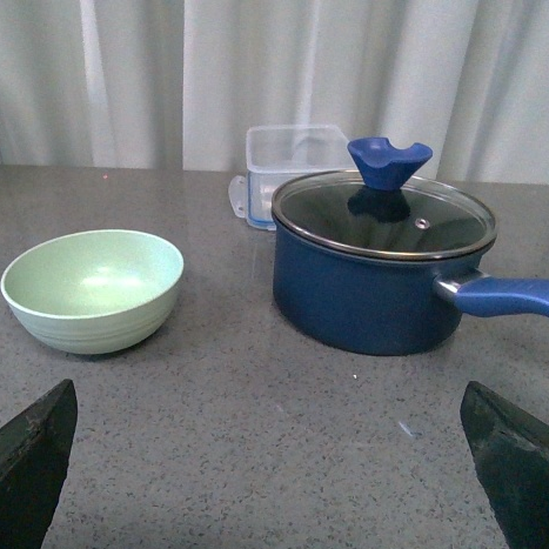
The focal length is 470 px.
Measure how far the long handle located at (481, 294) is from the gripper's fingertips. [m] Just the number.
0.235
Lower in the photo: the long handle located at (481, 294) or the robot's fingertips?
the robot's fingertips
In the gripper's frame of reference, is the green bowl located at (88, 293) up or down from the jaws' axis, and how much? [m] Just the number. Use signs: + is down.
0.137
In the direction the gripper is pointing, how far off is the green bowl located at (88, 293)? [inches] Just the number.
10.7
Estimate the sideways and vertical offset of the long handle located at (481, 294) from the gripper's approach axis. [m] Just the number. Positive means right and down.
(0.149, 0.075)
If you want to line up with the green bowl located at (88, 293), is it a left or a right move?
left
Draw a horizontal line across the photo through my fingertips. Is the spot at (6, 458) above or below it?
below
